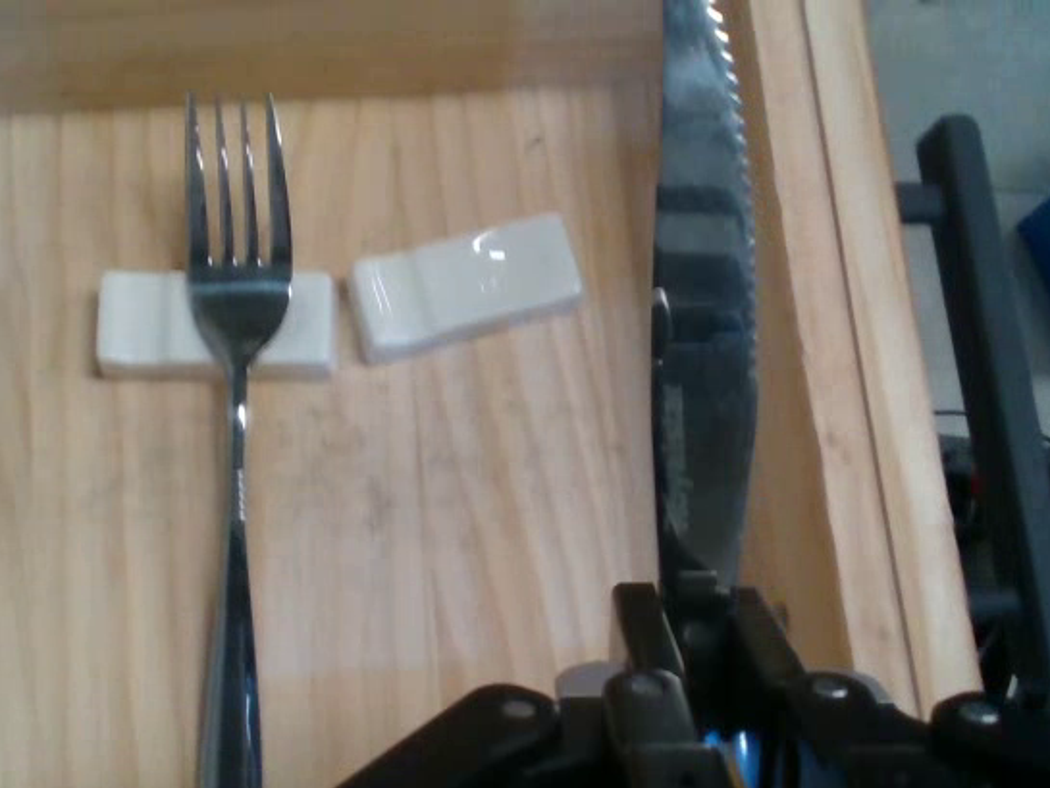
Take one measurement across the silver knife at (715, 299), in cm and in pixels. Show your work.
Physical size: about 1.4 cm
Edges: (654, 299), (754, 299)
Size in the image = 754 - 654 = 100 px
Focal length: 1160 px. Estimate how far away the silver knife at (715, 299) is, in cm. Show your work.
Distance = focal length * physical size / size in the image = 1160 * 1.4 / 100 = 16.2 cm
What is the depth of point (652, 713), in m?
0.13
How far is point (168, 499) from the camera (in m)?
0.38
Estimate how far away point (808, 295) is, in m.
0.31
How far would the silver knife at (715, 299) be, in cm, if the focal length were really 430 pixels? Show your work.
Distance = focal length * physical size / size in the image = 430 * 1.4 / 100 = 6.0 cm
